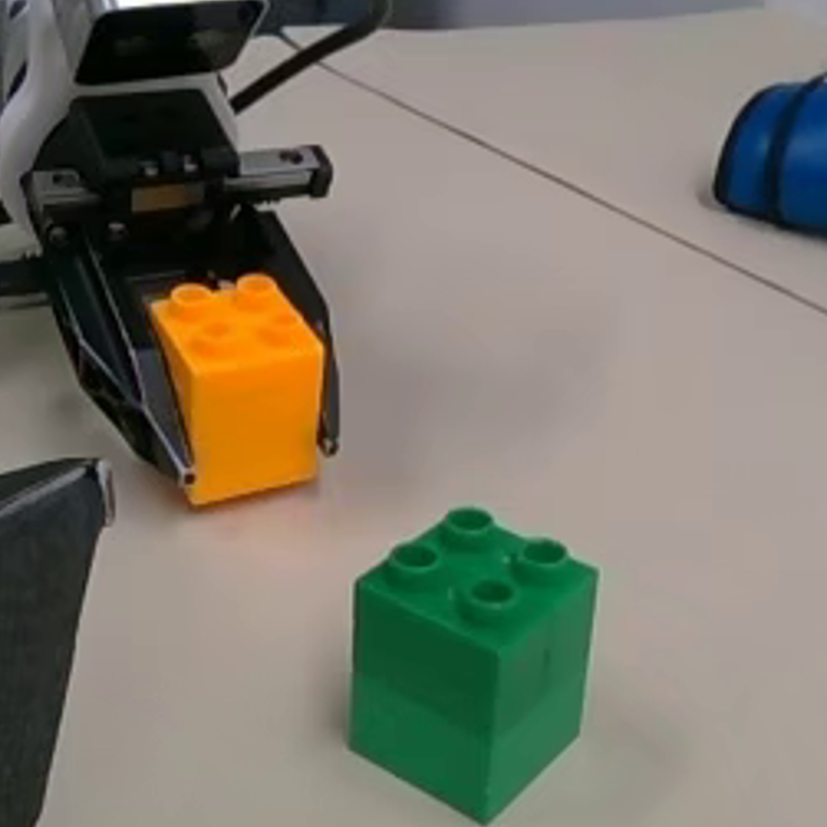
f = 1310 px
Which of the green cube near (476,621) or the orange-yellow cube near (248,360) would a right-to-left scan of the image pass over first? The green cube
If a cloth were dragged sideways across the view toward the left, which would be the final one it met, the orange-yellow cube near (248,360) or the green cube near (476,621)? The orange-yellow cube
Scanning the photo from top to bottom, do you reach the orange-yellow cube near (248,360) after the green cube near (476,621)? No
